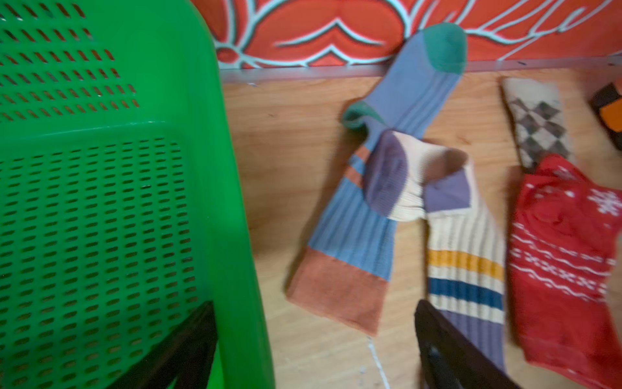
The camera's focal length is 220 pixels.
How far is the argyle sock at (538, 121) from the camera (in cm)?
27.4
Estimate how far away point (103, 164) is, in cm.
15.3
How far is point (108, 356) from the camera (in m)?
0.121
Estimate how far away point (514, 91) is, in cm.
26.7
